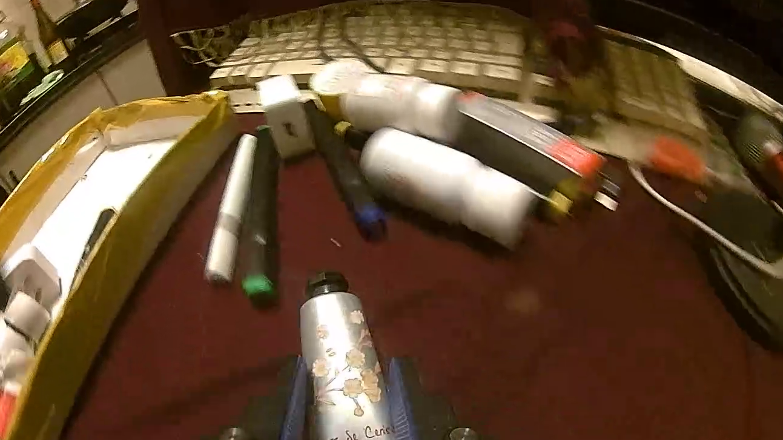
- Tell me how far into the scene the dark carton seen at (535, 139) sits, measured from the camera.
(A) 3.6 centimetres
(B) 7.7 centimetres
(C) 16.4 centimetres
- C
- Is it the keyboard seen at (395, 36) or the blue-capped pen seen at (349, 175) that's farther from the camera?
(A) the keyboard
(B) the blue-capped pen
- A
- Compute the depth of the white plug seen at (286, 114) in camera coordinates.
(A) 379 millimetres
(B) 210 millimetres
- B
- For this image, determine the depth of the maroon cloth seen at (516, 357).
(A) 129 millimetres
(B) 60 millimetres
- A
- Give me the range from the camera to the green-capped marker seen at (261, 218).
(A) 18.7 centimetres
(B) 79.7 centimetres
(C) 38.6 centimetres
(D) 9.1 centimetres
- A
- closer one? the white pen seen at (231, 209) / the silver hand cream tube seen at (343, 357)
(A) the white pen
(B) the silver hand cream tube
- B
